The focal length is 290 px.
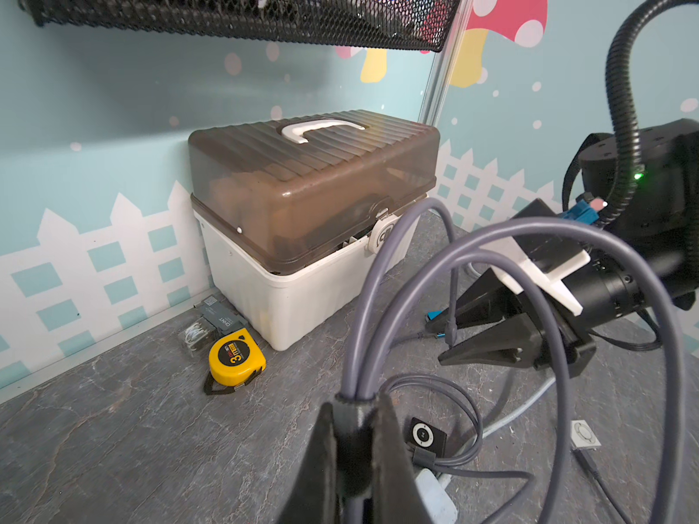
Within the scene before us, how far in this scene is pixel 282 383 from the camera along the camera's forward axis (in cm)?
35.8

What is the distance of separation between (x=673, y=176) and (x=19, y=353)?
0.61 metres

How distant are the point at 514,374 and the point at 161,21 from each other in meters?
0.51

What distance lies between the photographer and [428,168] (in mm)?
446

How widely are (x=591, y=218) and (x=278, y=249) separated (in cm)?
24.2

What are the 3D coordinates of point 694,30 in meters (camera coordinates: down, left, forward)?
(-0.312, -0.498, 0.408)

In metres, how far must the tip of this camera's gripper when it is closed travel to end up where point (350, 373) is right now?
0.02

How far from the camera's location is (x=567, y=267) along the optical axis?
174 mm

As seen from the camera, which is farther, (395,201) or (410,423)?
(395,201)

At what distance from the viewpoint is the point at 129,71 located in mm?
282

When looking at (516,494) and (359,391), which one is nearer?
(359,391)

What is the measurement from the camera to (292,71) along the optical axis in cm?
40.8

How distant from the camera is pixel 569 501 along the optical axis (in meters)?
0.31

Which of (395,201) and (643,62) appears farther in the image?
(643,62)

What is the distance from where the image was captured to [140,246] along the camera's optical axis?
36.9cm

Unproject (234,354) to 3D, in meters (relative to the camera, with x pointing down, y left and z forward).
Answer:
(0.102, 0.134, 0.348)

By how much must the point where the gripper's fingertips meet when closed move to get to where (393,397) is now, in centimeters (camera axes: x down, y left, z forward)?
(10.9, -5.4, 27.2)

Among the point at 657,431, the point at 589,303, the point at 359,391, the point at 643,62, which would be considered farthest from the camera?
the point at 643,62

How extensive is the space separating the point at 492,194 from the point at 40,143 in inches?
29.43

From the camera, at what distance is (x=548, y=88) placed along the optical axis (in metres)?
0.54

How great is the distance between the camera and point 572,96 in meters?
0.53

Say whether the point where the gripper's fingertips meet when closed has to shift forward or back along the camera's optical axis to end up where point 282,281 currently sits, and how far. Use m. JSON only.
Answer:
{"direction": "forward", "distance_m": 0.198}

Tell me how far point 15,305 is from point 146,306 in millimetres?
125

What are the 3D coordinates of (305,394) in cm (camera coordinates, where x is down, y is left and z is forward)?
(14.8, 5.2, 35.3)

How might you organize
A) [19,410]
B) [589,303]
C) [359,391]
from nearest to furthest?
[359,391]
[589,303]
[19,410]

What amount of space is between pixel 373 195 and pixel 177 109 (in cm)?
24.2

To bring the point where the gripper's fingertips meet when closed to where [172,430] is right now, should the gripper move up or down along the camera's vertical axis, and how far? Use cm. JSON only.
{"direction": "down", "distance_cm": 11.3}
